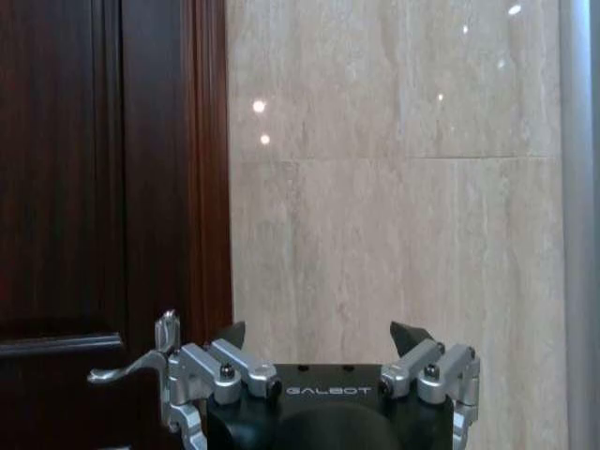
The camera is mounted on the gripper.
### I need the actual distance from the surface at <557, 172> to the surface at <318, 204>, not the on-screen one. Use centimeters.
36.9

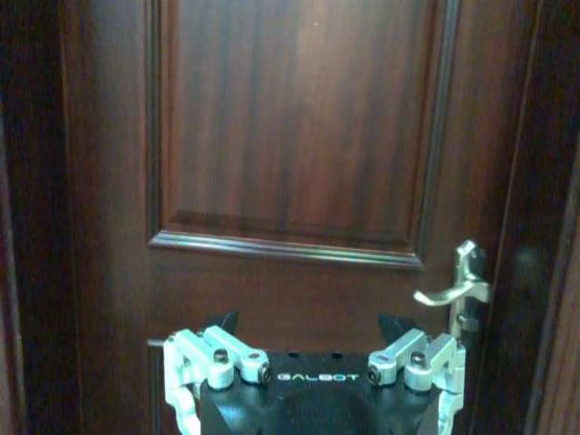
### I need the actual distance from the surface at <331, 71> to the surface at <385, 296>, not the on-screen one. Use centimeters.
27.1

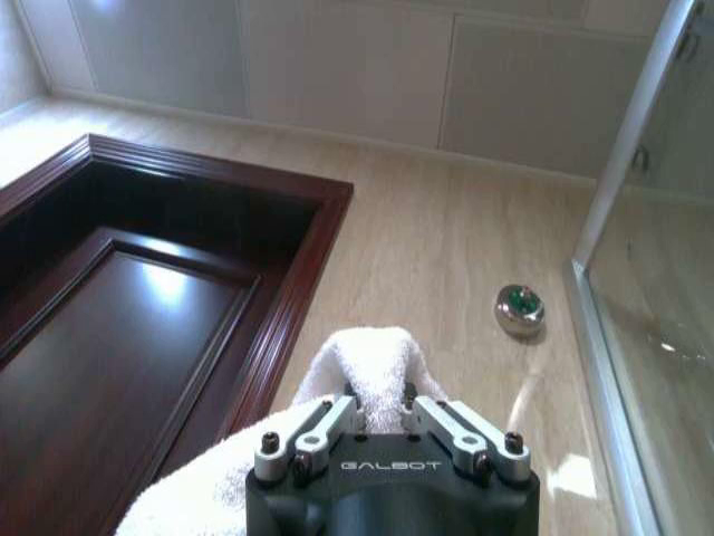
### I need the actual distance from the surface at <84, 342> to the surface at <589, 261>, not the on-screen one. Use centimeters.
106.0

